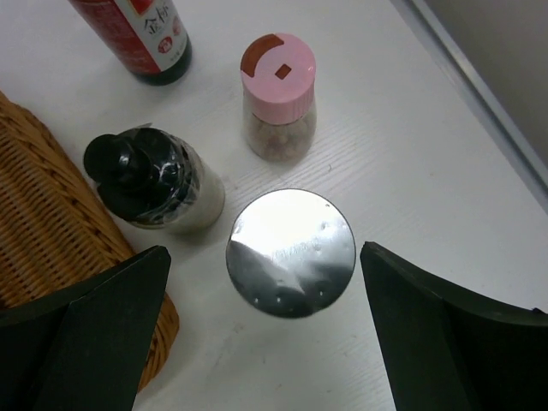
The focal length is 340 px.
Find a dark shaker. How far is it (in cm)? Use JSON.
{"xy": [155, 180], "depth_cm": 18.6}
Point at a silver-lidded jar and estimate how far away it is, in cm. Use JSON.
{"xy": [291, 252], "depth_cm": 14.4}
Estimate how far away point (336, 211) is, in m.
0.146
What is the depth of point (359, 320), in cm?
28.8
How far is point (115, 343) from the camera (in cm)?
9.9
